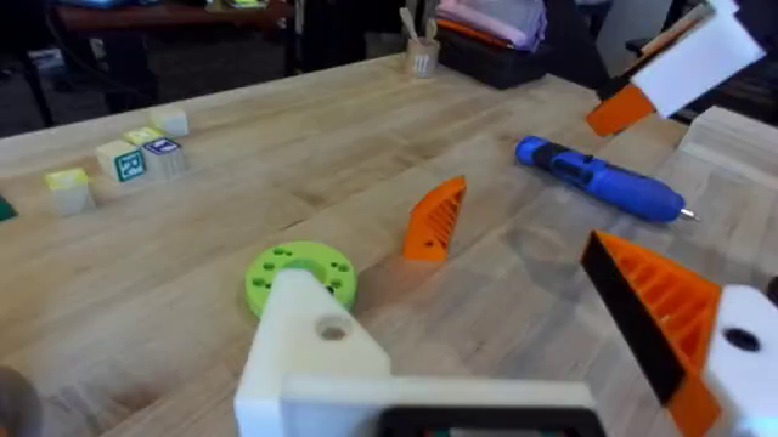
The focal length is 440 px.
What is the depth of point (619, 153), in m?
0.665
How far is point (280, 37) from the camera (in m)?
3.389
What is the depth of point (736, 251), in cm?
50.1
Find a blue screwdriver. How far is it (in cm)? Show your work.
Position in the image: (603, 182)
Edges: (594, 197), (607, 163)
Size in the image = sqrt((607 - 594)**2 + (197 - 163)**2) = 36 px
Physical size ~ 4.4 cm
Distance = focal length * physical size / size in the image = 440 * 4.4 / 36 = 53.8 cm
